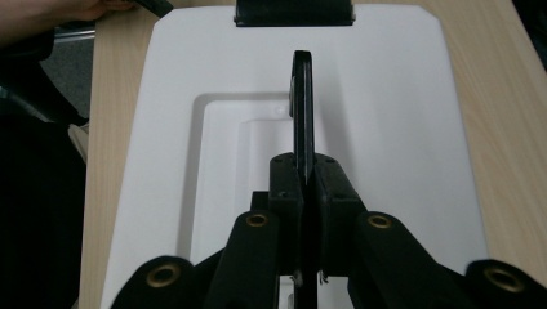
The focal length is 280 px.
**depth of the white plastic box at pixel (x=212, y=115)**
~15.7 cm

